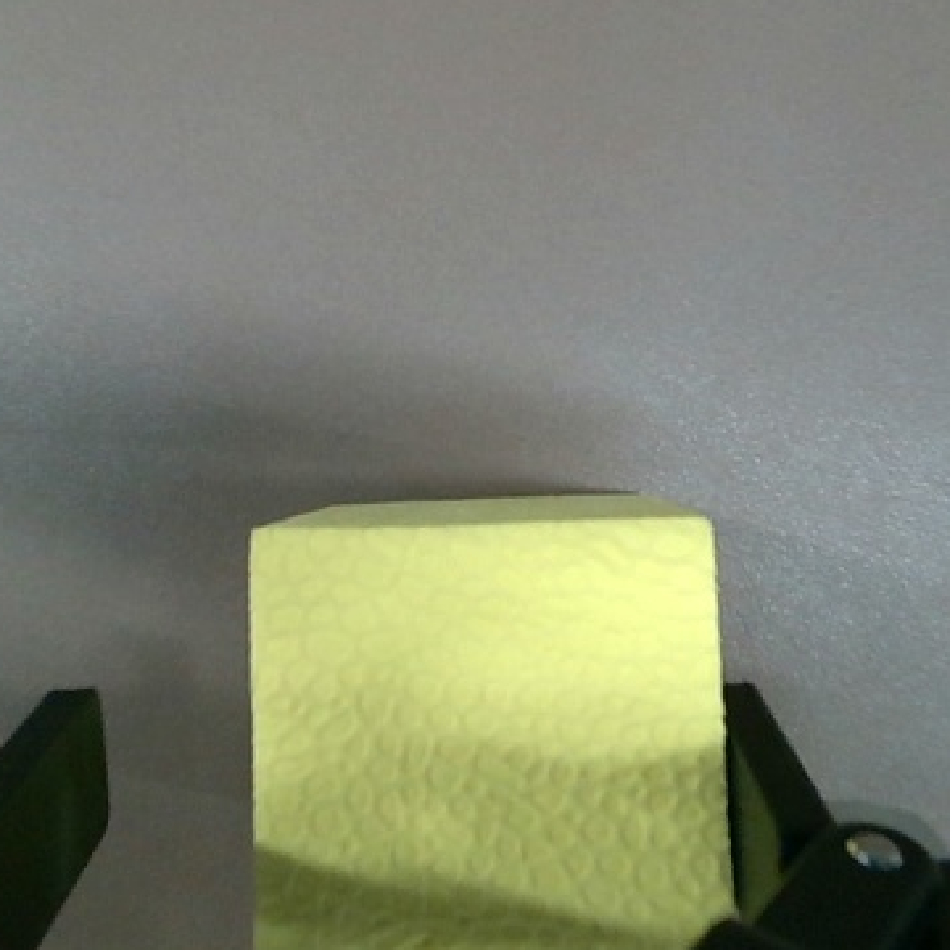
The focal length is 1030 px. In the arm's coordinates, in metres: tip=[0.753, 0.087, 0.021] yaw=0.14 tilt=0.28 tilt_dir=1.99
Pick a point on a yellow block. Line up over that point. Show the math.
Yellow block: pixel (486, 674)
Going straight down, the gripper lands at: (406, 700)
Error right in the picture ≈ 0.015 m
Error up in the picture ≈ 0.010 m
Picture right, in the arm's axes = (cos(yaw), sin(yaw)) = (cos(0.14), sin(0.14)) = (0.990, 0.140)
Picture up, in the arm's axes = (-sin(yaw), cos(yaw)) = (-0.140, 0.990)
Move = error right × picture right + error up × picture up = 0.015 × (0.990, 0.140) + 0.010 × (-0.140, 0.990) = (0.013, 0.012) m
Goal = tip + move = (0.753, 0.087) + (0.013, 0.012) = (0.766, 0.099) m
Length of the move = √(0.013² + 0.012²) = 0.018 m
Lined up before the move (within 0.02 m)? 0.018 < 0.02, so yes
